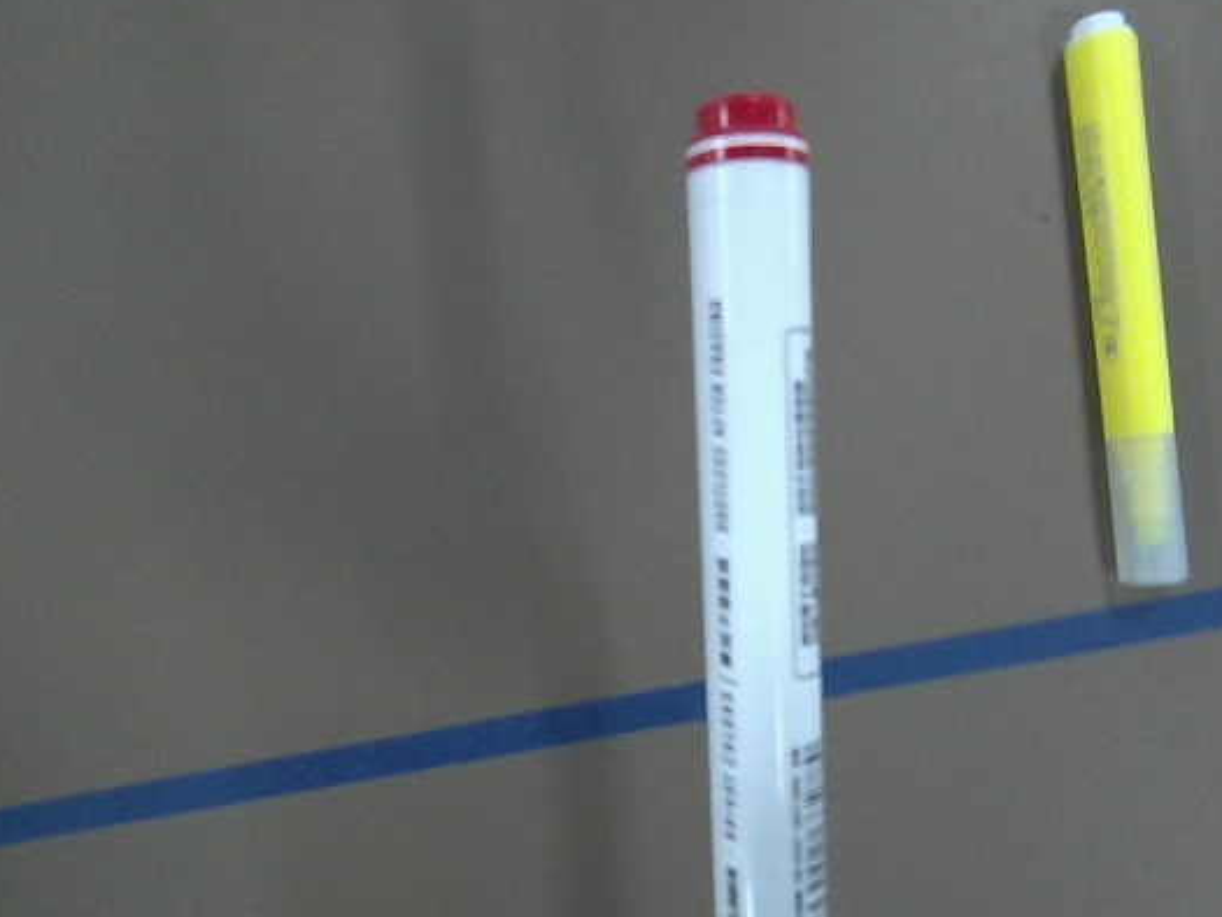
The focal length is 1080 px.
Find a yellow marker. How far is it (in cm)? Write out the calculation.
Location: (1102, 59)
Opposite edges: (1097, 15), (1152, 585)
Apparent size = √((1152 − 1097)² + (585 − 15)²) = 573 px
True size ≈ 12.9 cm
Distance from the camera = focal length × true size ÷ apparent size = 1080 × 12.9 ÷ 573 = 24.3 cm
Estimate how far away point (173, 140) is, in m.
0.269
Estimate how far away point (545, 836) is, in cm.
27.1
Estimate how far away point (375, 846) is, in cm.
27.5
